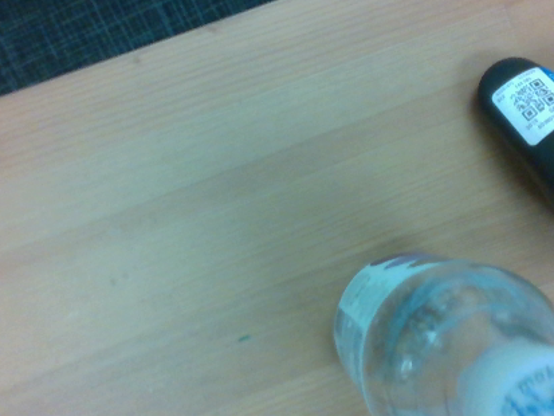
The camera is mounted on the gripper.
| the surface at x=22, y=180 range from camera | 38.4 cm |
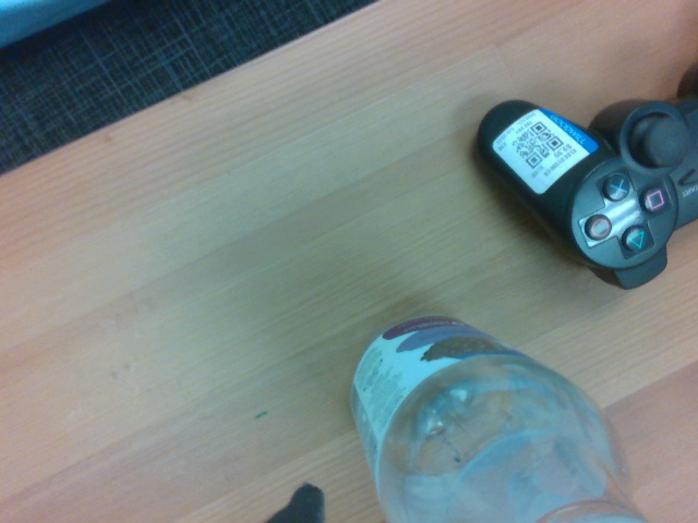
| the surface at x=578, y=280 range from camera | 31.2 cm |
